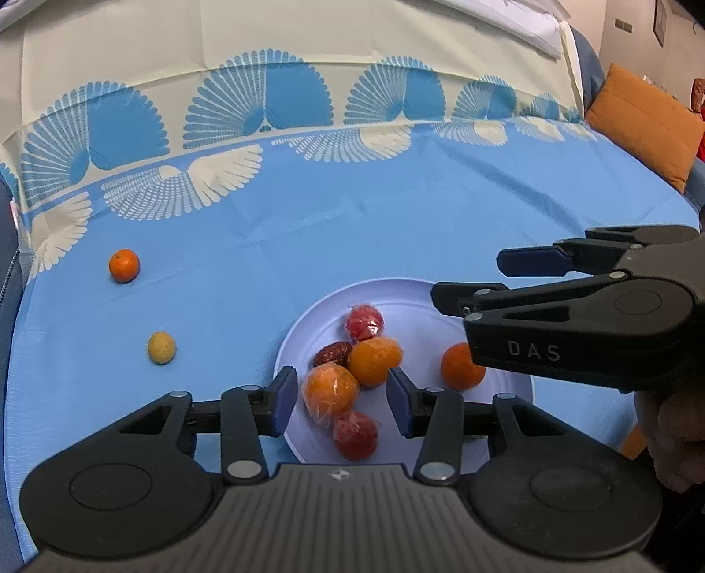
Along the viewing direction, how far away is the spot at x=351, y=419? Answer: 204 mm.
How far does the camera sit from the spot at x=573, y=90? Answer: It's roughly 866 mm from the lens.
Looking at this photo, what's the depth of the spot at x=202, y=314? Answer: Its depth is about 295 mm.
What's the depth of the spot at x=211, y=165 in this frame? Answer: About 468 mm.
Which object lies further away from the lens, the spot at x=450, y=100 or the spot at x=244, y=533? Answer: My answer is the spot at x=450, y=100.
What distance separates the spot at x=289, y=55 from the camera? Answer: It's roughly 454 mm from the lens.
